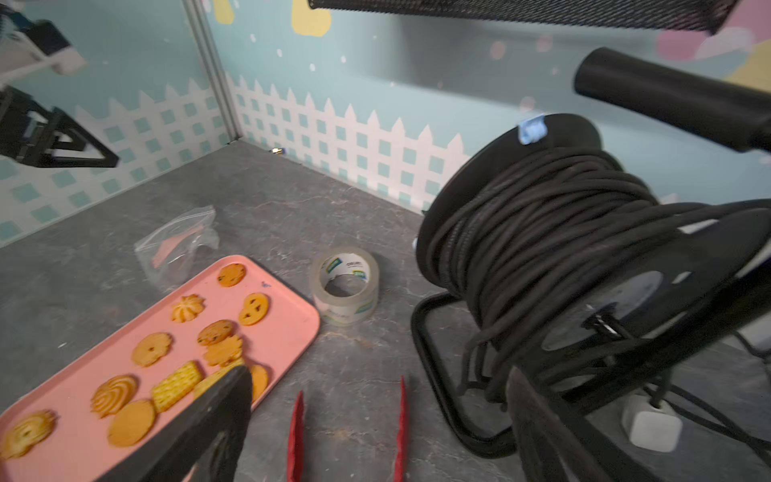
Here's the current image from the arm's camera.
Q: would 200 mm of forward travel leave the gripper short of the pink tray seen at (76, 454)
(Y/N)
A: N
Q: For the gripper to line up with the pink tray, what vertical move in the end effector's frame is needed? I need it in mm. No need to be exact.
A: down 229 mm
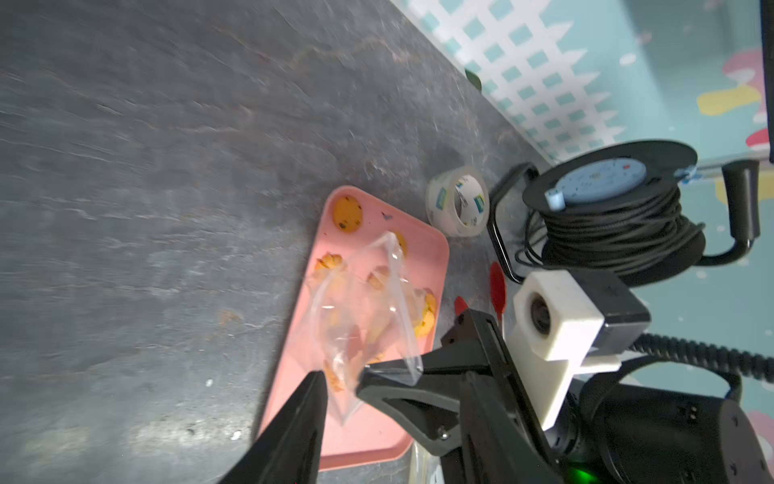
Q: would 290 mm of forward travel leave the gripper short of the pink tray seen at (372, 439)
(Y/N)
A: N
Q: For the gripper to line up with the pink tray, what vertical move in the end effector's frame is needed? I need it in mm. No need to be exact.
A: down 299 mm
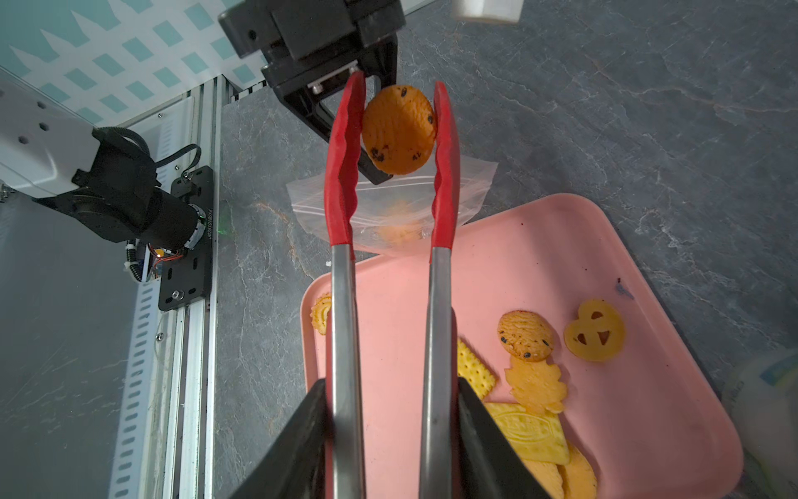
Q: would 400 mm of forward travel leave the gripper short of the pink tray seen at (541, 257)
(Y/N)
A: N
